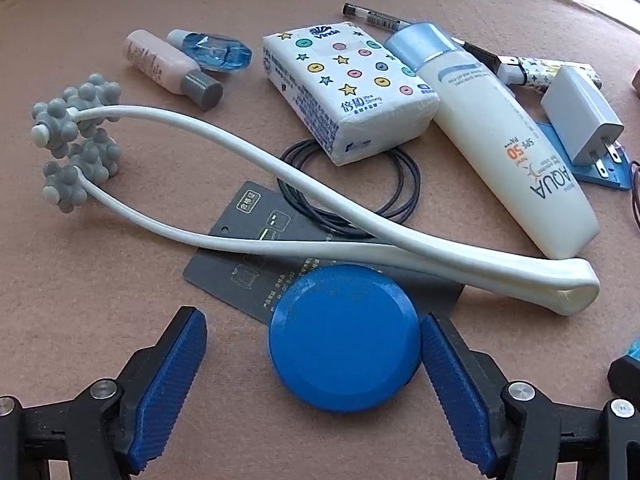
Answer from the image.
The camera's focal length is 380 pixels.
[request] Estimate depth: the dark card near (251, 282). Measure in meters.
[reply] 0.135 m
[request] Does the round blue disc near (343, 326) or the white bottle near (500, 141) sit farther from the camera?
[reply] The white bottle
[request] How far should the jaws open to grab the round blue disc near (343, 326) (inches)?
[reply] 1.9 in
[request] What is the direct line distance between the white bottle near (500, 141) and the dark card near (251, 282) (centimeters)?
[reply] 12.0 cm
